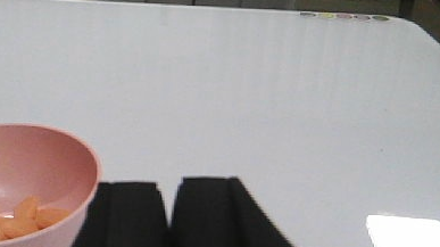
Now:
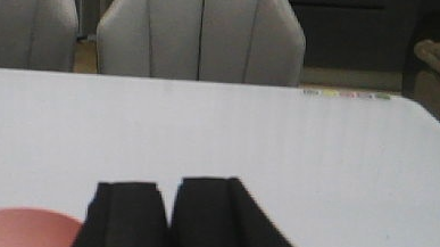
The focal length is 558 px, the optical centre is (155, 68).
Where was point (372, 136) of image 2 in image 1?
[369, 56]
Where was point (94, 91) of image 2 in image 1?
[88, 16]
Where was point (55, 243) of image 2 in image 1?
[48, 157]
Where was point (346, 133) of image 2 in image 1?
[342, 54]
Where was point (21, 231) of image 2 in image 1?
[14, 146]
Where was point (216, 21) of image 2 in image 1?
out of view
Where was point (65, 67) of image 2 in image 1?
out of view
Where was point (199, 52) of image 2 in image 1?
out of view
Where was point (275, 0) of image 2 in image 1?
out of view
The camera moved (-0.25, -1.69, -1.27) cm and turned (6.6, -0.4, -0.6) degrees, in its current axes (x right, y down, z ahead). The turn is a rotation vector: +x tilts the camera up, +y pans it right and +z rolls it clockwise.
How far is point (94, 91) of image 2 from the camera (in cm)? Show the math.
Match in image 1: (88, 16)
Lens distortion: small
With the camera's turn undone = (88, 16) rotated by (-6.6, 0.4, 0.6) degrees = (92, 80)
Shift in y = 80 − 91 = -11 px
Pixels from centre = 80 − 68 = 12 px
Depth = (focal length × move down − pixels from centre × move ahead) / shift = (558 × (-1.69) − 12 × (-1.27)) / (-11) = (-943.02 − (-15.24)) / (-11) = -927.78 / (-11) = 84.3 cm
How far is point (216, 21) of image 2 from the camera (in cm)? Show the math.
Match in image 1: out of view, so can't triangulate
Depth by eye ≈ 131.6 cm
